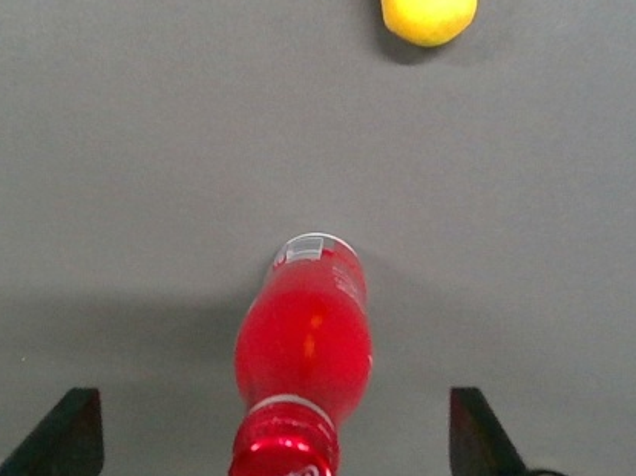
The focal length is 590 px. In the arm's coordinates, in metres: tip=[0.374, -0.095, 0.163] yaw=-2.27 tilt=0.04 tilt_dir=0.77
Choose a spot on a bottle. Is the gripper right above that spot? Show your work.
Bottle: pixel (304, 340)
Where the gripper would land: (269, 399)
Gap right in the image ≈ 0.007 m
Gap up in the image ≈ 0.002 m
Image right, in the arm's axes = (cos(yaw), sin(yaw)) = (cos(-2.27), sin(-2.27)) = (-0.644, -0.765)
Image up, in the arm's axes = (-sin(yaw), cos(yaw)) = (0.765, -0.644)
Move = gap right × image right + gap up × image up = 0.007 × (-0.644, -0.765) + 0.002 × (0.765, -0.644) = (-0.003, -0.007) m
Goal = tip + move = (0.374, -0.095) + (-0.003, -0.007) = (0.371, -0.102) m
Length of the move = √((-0.003)² + (-0.007)²) = 0.008 m
Lined up (within 0.02 m)? 0.008 < 0.02, so yes
